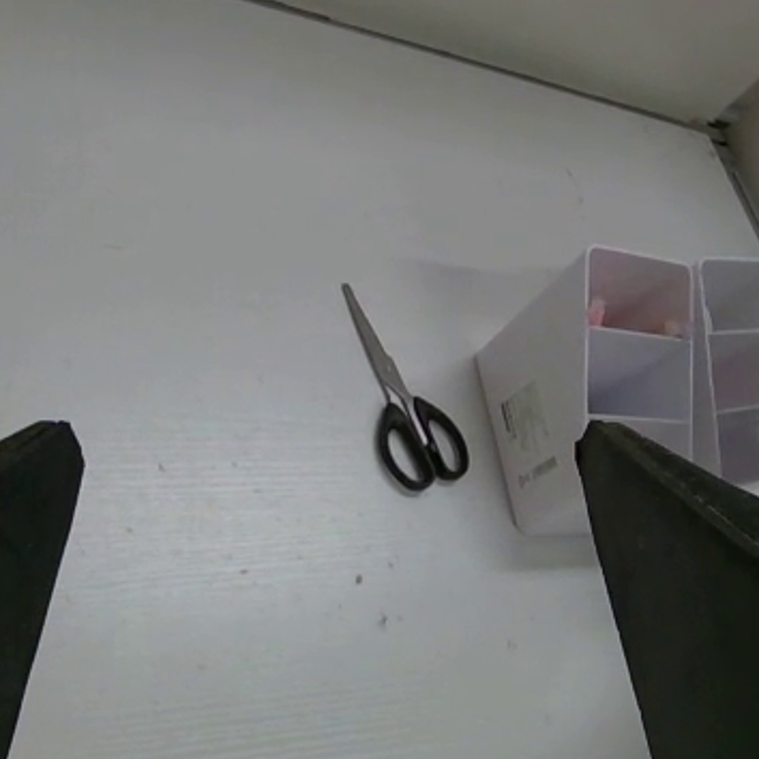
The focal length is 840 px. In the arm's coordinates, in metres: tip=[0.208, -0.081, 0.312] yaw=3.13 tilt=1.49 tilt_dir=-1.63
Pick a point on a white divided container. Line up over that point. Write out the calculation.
White divided container: at (558, 371)
Where the gripper would land: (52, 722)
Offset right in the image ≈ 0.259 m
Offset up in the image ≈ 0.213 m
Image right, in the arm's axes = (cos(yaw), sin(yaw)) = (cos(3.13), sin(3.13)) = (-1.000, 0.012)
Image up, in the arm's axes = (-sin(yaw), cos(yaw)) = (-0.012, -1.000)
Move = offset right × image right + offset up × image up = 0.259 × (-1.000, 0.012) + 0.213 × (-0.012, -1.000) = (-0.262, -0.210) m
New position = tip + move = (0.208, -0.081) + (-0.262, -0.210) = (-0.054, -0.291) m
Length of the move = √((-0.262)² + (-0.210)²) = 0.336 m
Already lined up (within 0.02 m)? 0.336 ≥ 0.02, so no
